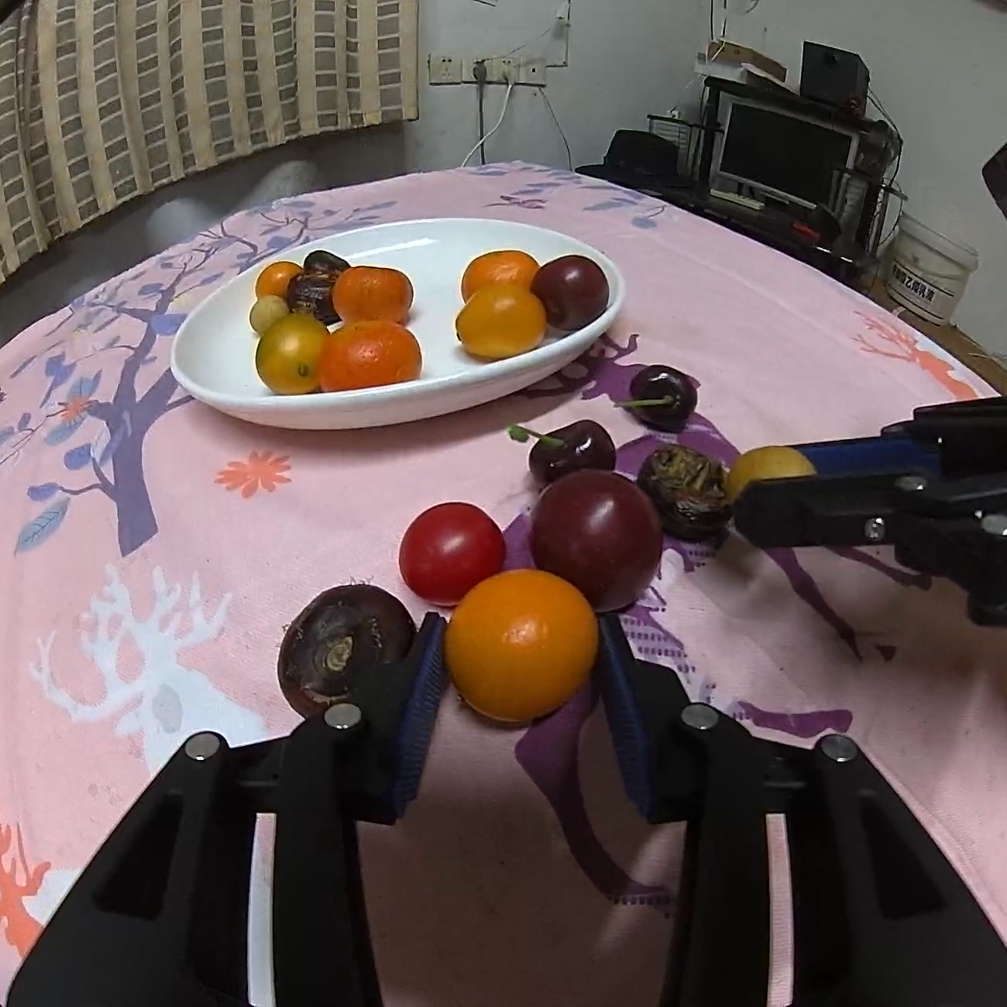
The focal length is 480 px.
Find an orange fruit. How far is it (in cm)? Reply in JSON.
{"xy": [520, 644], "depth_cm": 10.3}
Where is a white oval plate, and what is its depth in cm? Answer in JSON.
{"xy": [403, 241], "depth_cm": 31.6}
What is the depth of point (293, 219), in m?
0.41
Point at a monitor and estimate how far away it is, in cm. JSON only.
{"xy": [786, 156], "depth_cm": 93.8}
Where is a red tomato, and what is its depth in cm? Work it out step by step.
Pixel: (451, 552)
Opposite edges: (405, 584), (491, 518)
Span in pixels = sqrt((491 - 405)^2 + (584 - 518)^2) = 108 px
Actual span ≈ 3.1 cm
Distance = focal length * actual span / span in pixels = 480 * 3.1 / 108 = 13.8 cm
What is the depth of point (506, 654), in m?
0.10
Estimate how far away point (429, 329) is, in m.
0.24
